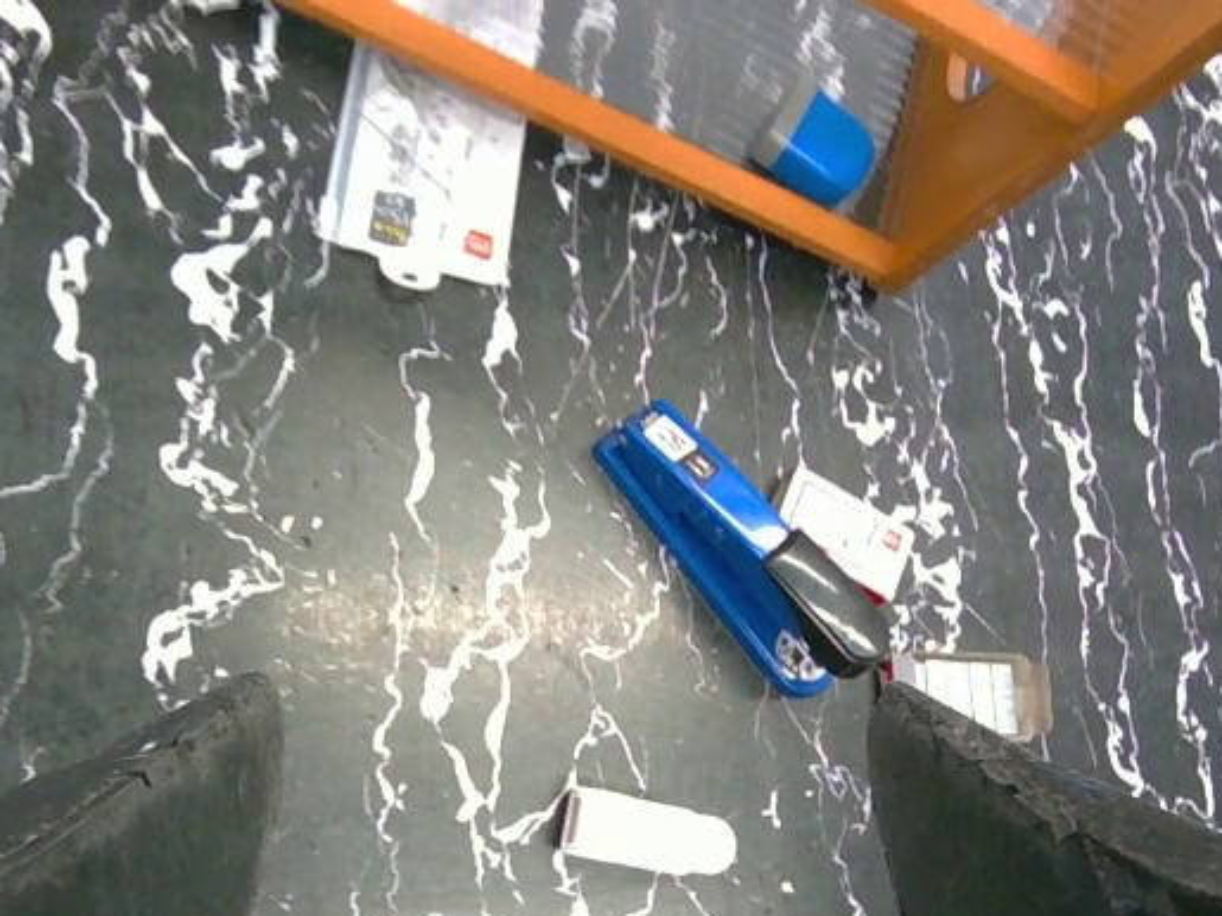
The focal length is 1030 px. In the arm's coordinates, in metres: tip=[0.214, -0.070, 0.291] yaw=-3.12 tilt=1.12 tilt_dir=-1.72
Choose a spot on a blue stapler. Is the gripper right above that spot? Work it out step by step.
Blue stapler: at (805, 622)
Where the gripper would land: (352, 762)
Offset right in the picture ~ 0.177 m
Offset up in the picture ~ 0.058 m
Picture right, in the arm's axes = (cos(yaw), sin(yaw)) = (cos(-3.12), sin(-3.12)) = (-1.000, -0.022)
Picture up, in the arm's axes = (-sin(yaw), cos(yaw)) = (0.022, -1.000)
Move = offset right * picture right + offset up * picture up = 0.177 * (-1.000, -0.022) + 0.058 * (0.022, -1.000) = (-0.176, -0.062) m
New position = tip + move = (0.214, -0.070) + (-0.176, -0.062) = (0.038, -0.132) m
Distance to move = sqrt((-0.176)**2 + (-0.062)**2) = 0.187 m
Lined up (within 0.02 m)? 0.187 >= 0.02, so no
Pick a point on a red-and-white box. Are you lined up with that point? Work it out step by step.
Red-and-white box: at (869, 544)
Where the gripper would land: (352, 762)
Offset right in the picture ~ 0.231 m
Offset up in the picture ~ 0.103 m
Picture right, in the arm's axes = (cos(yaw), sin(yaw)) = (cos(-3.12), sin(-3.12)) = (-1.000, -0.022)
Picture up, in the arm's axes = (-sin(yaw), cos(yaw)) = (0.022, -1.000)
Move = offset right * picture right + offset up * picture up = 0.231 * (-1.000, -0.022) + 0.103 * (0.022, -1.000) = (-0.229, -0.108) m
New position = tip + move = (0.214, -0.070) + (-0.229, -0.108) = (-0.015, -0.178) m
Distance to move = sqrt((-0.229)**2 + (-0.108)**2) = 0.253 m
Lined up (within 0.02 m)? 0.253 >= 0.02, so no
